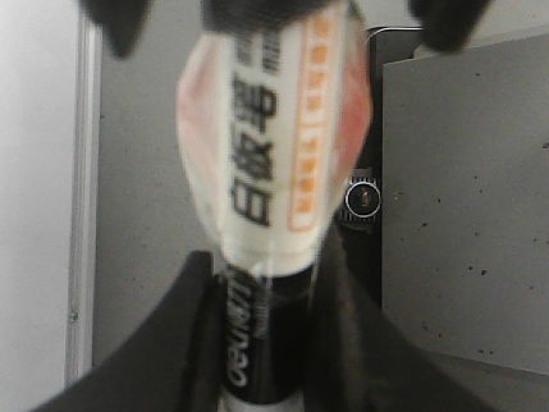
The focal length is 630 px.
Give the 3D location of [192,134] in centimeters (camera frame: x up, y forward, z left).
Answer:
(1.1, 9.7, 1.3)

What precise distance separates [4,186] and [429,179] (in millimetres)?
509

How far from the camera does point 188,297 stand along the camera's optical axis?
0.102 m

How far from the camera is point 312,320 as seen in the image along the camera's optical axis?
0.353 feet

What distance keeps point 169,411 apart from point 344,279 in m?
0.041

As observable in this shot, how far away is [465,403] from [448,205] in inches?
24.69

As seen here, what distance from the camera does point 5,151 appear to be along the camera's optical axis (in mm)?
323

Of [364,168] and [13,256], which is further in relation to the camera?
[364,168]

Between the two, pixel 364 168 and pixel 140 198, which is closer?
pixel 364 168

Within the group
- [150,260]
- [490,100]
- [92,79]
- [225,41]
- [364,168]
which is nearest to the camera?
[225,41]

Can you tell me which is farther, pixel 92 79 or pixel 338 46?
pixel 92 79

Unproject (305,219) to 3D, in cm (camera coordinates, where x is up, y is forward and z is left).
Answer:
(-0.2, 9.1, -0.4)

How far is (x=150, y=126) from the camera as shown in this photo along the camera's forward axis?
102.7cm

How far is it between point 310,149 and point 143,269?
96.7 centimetres

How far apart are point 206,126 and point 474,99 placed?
1.948ft

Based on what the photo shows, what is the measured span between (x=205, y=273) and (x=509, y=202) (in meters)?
0.525

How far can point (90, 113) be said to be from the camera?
1.205 ft

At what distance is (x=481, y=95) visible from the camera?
62.4cm

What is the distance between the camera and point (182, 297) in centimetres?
10.2

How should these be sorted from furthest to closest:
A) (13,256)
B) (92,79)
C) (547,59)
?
(547,59) > (92,79) > (13,256)

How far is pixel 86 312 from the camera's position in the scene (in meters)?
0.370

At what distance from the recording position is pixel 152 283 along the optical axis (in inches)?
40.17

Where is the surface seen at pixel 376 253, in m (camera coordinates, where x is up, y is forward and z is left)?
(-0.065, 0.868, -0.140)
